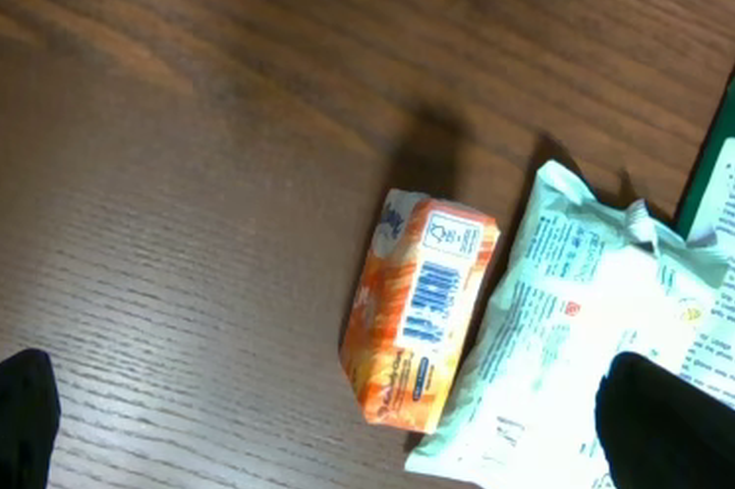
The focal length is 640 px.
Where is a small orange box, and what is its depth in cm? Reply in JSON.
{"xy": [433, 240], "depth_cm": 20.3}
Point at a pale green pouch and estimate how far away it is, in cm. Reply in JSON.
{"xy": [608, 287], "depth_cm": 23.4}
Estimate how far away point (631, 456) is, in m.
0.085
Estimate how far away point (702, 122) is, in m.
0.267
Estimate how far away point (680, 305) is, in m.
0.235
